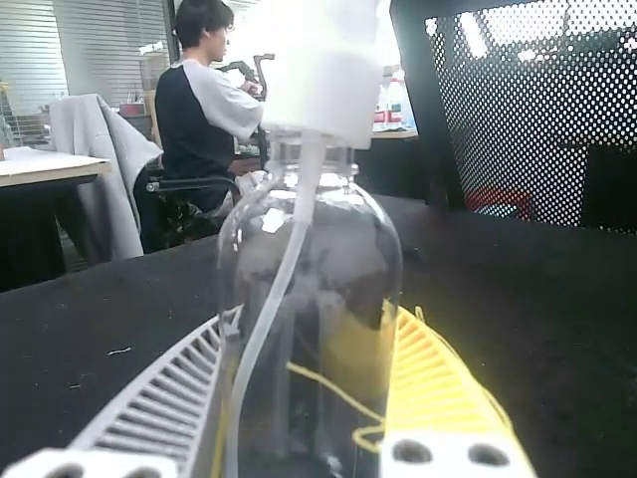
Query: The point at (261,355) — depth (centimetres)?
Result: 9.5 centimetres.
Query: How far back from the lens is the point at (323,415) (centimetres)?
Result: 9.7 centimetres.
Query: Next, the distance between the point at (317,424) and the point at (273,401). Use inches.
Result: 0.4 inches.
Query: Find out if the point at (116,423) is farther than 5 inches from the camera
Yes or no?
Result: No.
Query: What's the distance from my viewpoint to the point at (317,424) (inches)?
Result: 3.8 inches.
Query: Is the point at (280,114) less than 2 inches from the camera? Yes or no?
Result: No.
